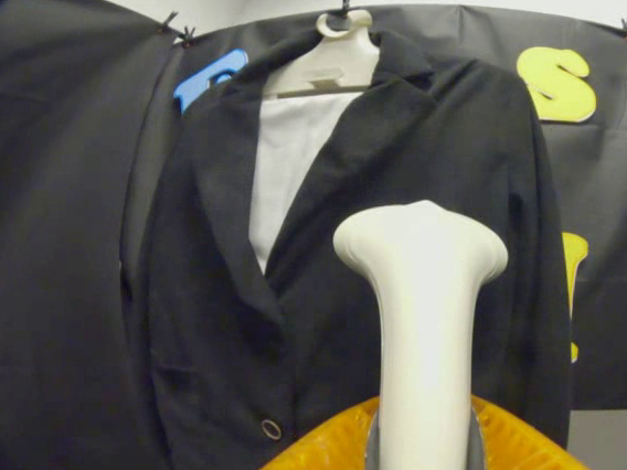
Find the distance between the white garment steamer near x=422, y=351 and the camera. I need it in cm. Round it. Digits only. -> 11
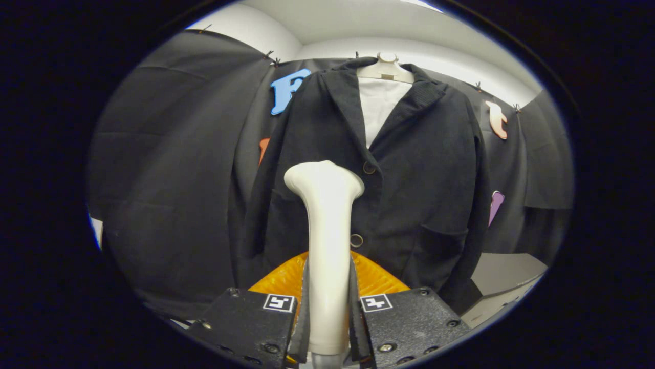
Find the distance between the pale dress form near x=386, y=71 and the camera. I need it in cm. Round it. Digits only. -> 27
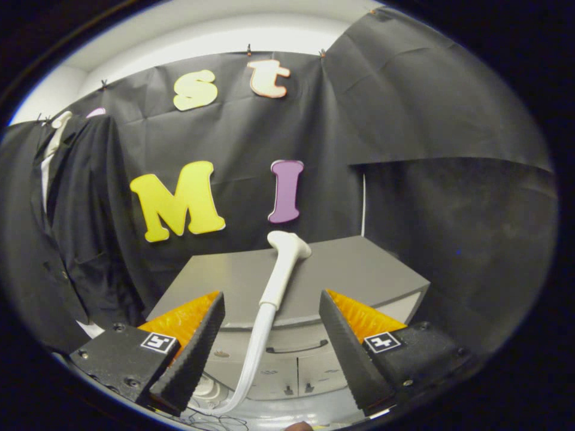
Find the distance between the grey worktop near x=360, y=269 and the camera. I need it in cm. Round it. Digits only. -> 37
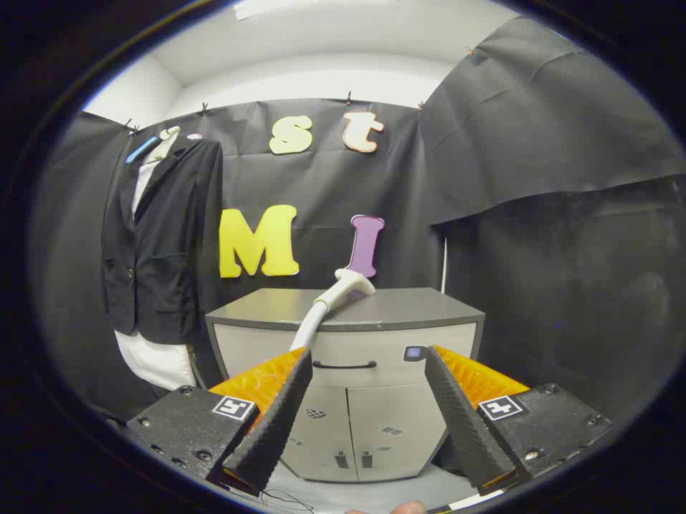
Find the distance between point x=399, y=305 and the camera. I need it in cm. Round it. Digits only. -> 48
